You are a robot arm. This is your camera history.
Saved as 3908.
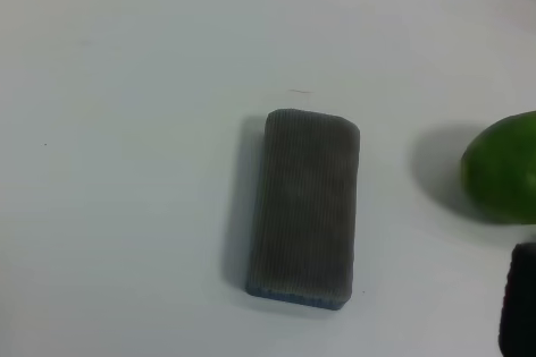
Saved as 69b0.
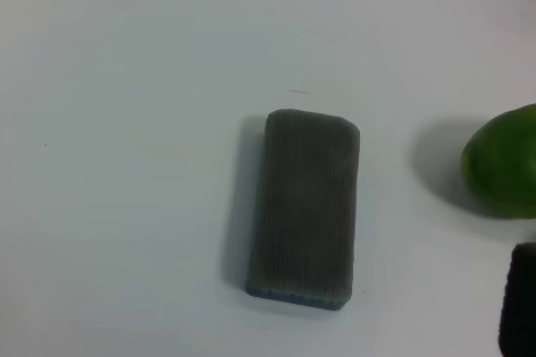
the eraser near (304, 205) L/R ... Right.
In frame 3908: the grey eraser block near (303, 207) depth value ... 33.4 cm.
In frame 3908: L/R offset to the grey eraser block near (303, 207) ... Right 5.1 cm.
